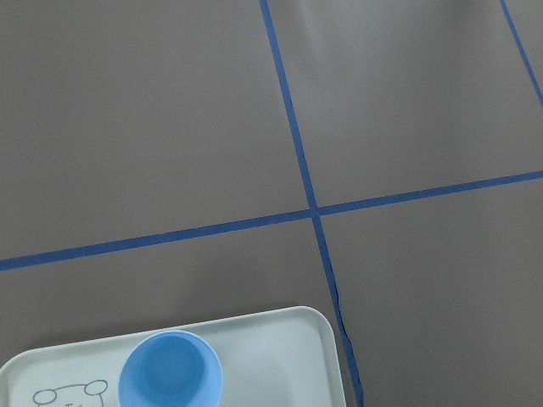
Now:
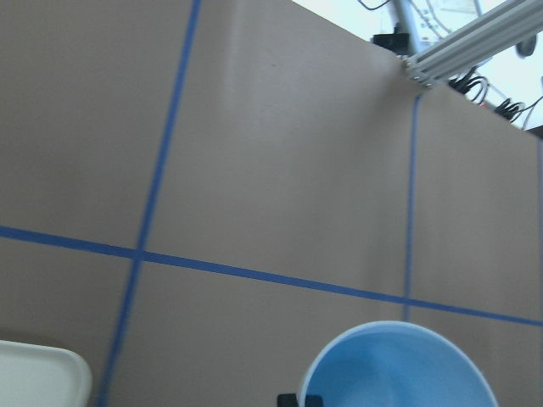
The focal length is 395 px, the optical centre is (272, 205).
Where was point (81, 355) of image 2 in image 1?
[314, 308]
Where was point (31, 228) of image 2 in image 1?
[227, 222]
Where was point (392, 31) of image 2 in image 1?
out of view
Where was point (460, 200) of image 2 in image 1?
out of view
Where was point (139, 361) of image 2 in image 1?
[358, 299]
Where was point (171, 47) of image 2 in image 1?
[255, 26]
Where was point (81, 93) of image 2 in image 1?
[208, 99]
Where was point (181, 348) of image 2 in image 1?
[386, 277]
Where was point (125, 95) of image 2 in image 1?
[240, 84]
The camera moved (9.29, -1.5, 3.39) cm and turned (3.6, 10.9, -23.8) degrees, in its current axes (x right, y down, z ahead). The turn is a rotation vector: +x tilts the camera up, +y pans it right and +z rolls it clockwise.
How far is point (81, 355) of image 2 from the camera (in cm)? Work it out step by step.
Match in image 1: (314, 308)
Lens distortion: small
Corrected for the turn = (314, 308) rotated by (-3.6, -10.9, 23.8) degrees = (189, 328)
Shift in x = 189 - 81 = 108 px
Pixels from centre = 189 - 272 = -83 px
Depth = (focal length * move right - pixels from centre * move ahead) / shift = (395 * 9.29 - (-83) * 3.39) / 108 = (3669.55 - (-281.37)) / 108 = 3950.92 / 108 = 36.6 cm
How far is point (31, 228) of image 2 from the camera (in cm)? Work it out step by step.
Match in image 1: (227, 222)
Lens distortion: small
Corrected for the turn = (227, 222) rotated by (-3.6, -10.9, 23.8) degrees = (142, 211)
Shift in x = 142 - 31 = 111 px
Pixels from centre = 142 - 272 = -130 px
Depth = (focal length * move right - pixels from centre * move ahead) / shift = (395 * 9.29 - (-130) * 3.39) / 111 = (3669.55 - (-440.7)) / 111 = 4110.25 / 111 = 37.0 cm
